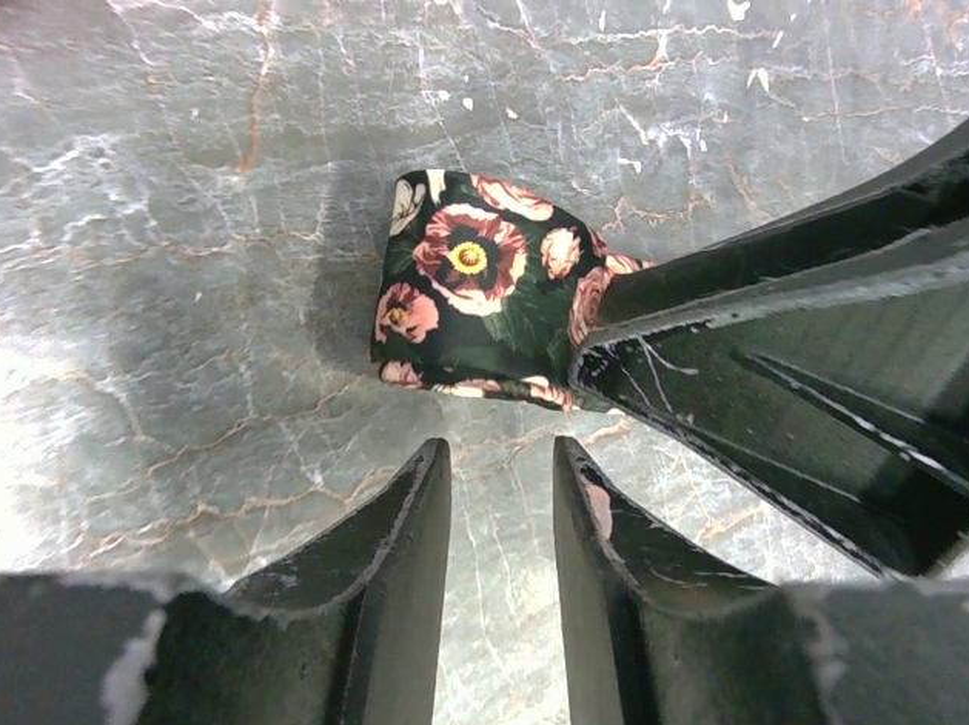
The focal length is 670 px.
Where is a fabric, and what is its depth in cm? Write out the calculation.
Location: (499, 268)
Edges: (384, 271), (599, 306)
Size in pixels = sqrt((599 - 384)^2 + (306 - 271)^2) = 218 px
Actual size ≈ 4.8 cm
Distance from the camera = focal length * actual size / size in pixels = 670 * 4.8 / 218 = 14.8 cm
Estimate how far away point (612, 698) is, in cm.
6.2
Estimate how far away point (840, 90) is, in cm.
26.3
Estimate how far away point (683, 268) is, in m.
0.158
